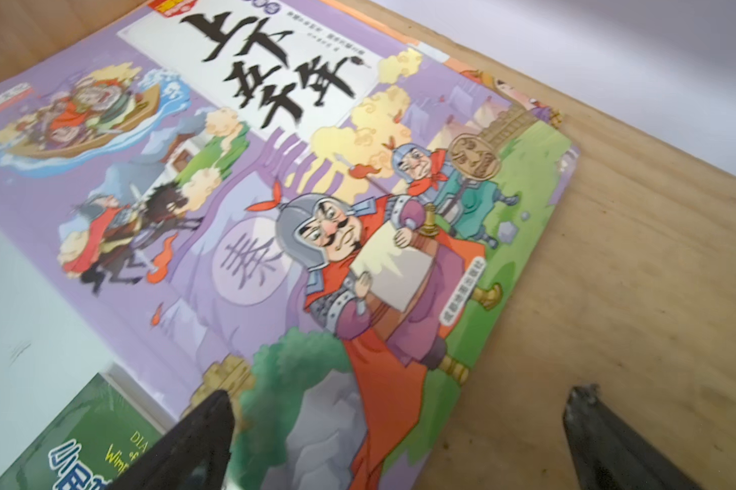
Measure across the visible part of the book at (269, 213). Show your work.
Real size ≈ 18.3 cm
Opposite edges: (121, 361), (436, 49)
Size in the image = √((436 - 121)² + (361 - 49)²) = 443 px
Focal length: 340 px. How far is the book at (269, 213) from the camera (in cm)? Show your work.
Distance from the camera = focal length · real size / size in the image = 340 · 18.3 / 443 = 14.0 cm
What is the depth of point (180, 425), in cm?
7.9
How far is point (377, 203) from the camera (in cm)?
13.9
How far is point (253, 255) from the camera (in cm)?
12.6
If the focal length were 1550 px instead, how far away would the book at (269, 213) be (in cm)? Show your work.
Distance from the camera = focal length · real size / size in the image = 1550 · 18.3 / 443 = 64.0 cm
